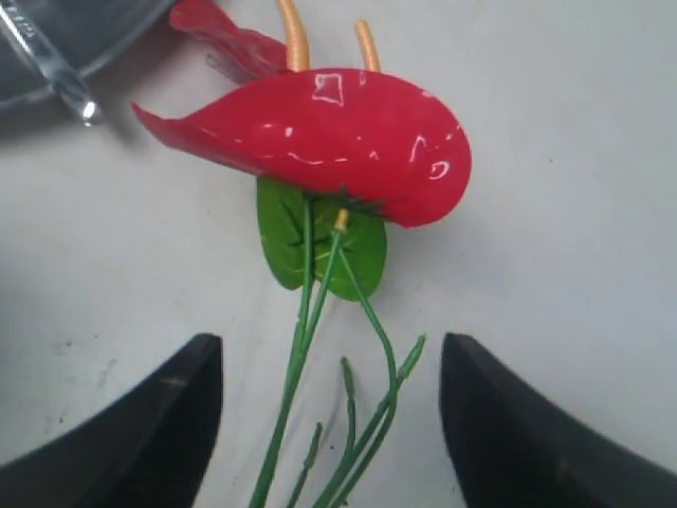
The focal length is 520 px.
Relative to the camera, the spot at (x=514, y=77) sits at a depth of 30.2cm.
Of the spot at (x=66, y=269) and the spot at (x=399, y=113), the more distant from the viewpoint is the spot at (x=66, y=269).
Of the spot at (x=360, y=183) and the spot at (x=177, y=166), the more remote from the camera is the spot at (x=177, y=166).
The camera is separated from the spot at (x=564, y=290) by 32.4cm.
